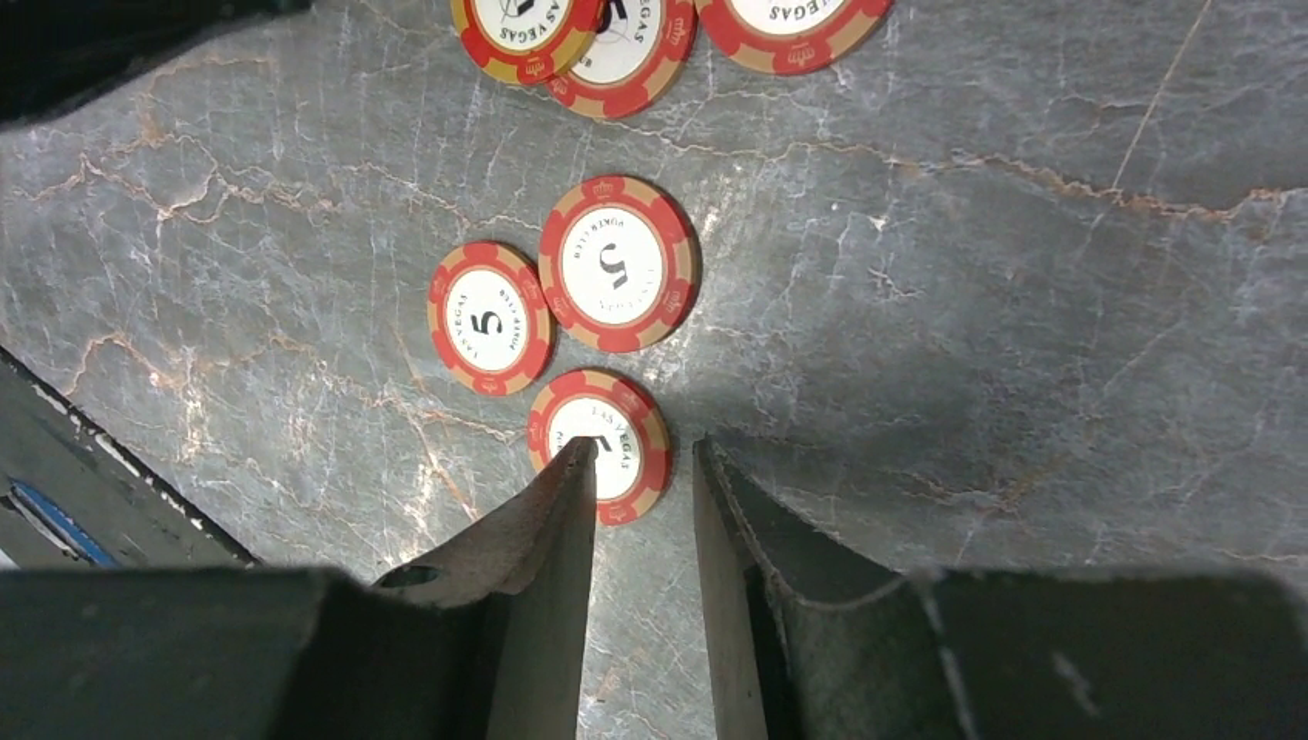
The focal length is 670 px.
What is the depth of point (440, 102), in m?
0.166
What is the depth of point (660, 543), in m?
0.165
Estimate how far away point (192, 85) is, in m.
0.208
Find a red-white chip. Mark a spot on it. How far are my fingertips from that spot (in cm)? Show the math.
Where the fingertips would meet: pixel (643, 447), depth ≈ 15.0 cm
Red-white chip: pixel (619, 250), depth ≈ 15.0 cm
Ahead = object depth - fingertip depth = 15.0 - 15.0 = 0.0 cm
Right of the fingertips ≈ -0.5 cm
Down from the fingertips ≈ -4.4 cm
Distance = sqrt(ahead^2 + right^2 + down^2) = sqrt(0.0^2 + (-0.5)^2 + (-4.4)^2) = 4.4 cm
